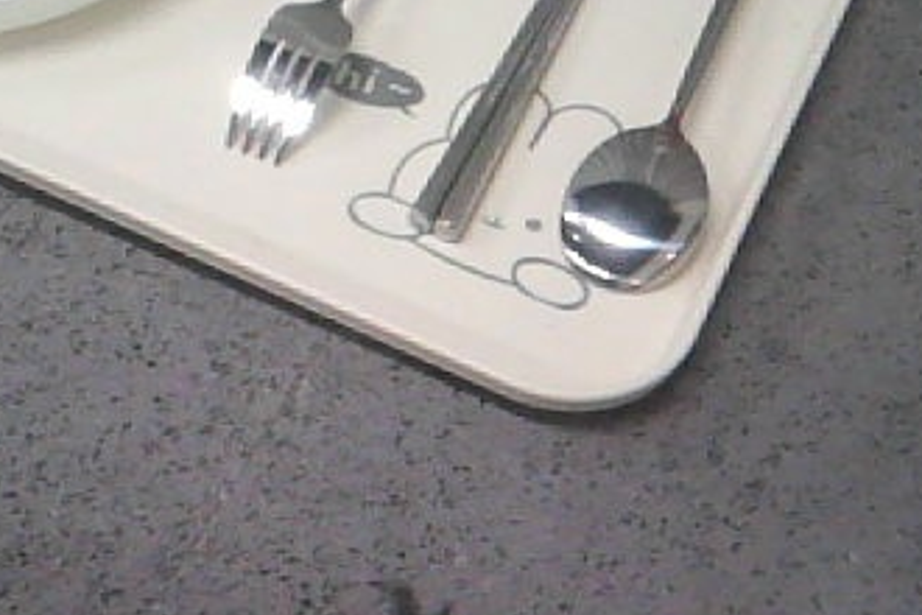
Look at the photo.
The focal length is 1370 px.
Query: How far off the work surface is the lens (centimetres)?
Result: about 27.9 centimetres
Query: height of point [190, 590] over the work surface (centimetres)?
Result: about 0.0 centimetres
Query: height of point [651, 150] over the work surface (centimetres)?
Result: about 1.7 centimetres
